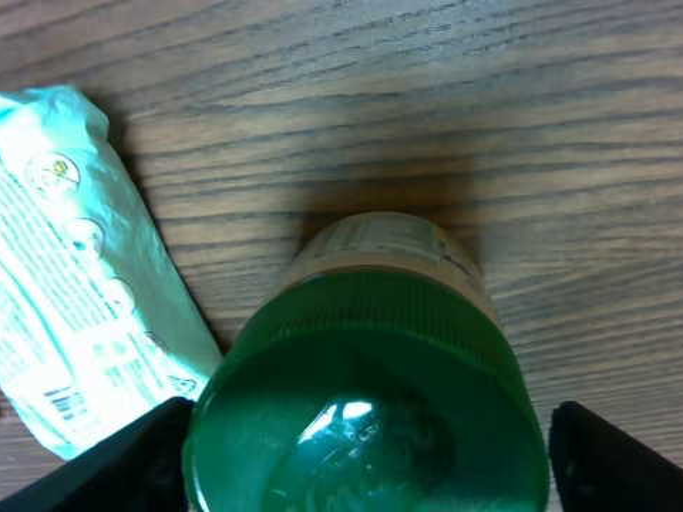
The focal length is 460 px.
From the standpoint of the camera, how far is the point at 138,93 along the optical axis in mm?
151

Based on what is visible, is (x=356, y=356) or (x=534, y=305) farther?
(x=534, y=305)

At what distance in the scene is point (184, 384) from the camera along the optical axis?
15.7 cm

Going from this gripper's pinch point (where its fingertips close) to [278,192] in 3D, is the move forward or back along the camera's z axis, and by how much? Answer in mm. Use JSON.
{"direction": "forward", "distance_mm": 60}

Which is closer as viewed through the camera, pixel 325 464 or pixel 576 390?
pixel 325 464

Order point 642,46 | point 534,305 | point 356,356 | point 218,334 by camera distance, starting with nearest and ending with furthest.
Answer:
point 356,356 → point 642,46 → point 534,305 → point 218,334

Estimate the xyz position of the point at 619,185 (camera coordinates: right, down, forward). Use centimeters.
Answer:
(8.8, -2.2, 13.8)

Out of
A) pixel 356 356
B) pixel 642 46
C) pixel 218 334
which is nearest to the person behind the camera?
pixel 356 356

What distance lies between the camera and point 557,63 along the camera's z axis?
0.13 metres

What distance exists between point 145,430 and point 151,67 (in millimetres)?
115

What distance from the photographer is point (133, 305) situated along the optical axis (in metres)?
0.15

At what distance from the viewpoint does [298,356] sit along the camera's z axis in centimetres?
7.2

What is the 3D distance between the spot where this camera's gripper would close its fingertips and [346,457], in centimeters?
2.2

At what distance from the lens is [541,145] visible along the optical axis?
0.14 meters

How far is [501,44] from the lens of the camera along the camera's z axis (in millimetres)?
132

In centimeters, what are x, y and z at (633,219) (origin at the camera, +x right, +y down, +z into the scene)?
(9.4, -1.2, 14.1)

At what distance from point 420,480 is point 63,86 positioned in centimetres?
14.3

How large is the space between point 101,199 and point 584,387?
171 mm

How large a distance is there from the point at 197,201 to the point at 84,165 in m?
0.03

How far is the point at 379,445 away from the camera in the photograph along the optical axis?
0.239ft

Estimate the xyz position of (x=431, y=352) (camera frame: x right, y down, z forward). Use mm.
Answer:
(14, 15, 70)

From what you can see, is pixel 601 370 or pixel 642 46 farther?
pixel 601 370

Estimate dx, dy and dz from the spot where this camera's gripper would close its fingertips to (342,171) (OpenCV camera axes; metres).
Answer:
(-0.007, -0.062, 0.055)

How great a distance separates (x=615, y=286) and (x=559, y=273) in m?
0.02

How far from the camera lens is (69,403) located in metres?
0.17

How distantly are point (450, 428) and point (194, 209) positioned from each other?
0.391ft

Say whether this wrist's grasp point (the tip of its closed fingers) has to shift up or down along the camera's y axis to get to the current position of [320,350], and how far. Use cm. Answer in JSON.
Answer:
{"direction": "up", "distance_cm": 2.0}
